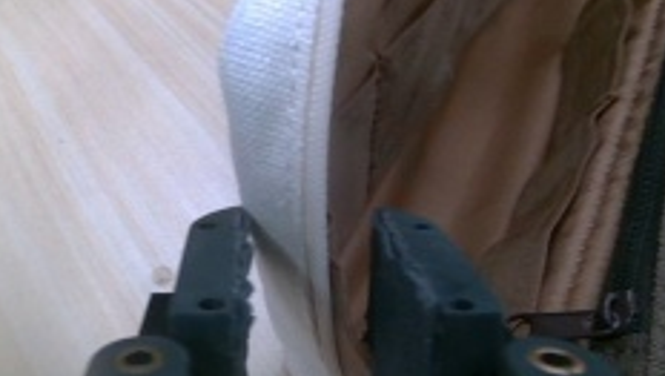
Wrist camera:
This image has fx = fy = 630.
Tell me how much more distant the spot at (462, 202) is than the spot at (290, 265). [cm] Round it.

10 cm

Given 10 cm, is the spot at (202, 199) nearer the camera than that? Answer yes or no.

no

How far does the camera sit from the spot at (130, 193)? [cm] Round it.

20 cm

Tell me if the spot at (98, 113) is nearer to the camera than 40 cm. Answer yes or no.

yes

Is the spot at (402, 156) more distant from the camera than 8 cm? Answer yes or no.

yes

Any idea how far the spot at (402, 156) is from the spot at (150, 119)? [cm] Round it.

9 cm

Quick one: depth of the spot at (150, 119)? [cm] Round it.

22 cm

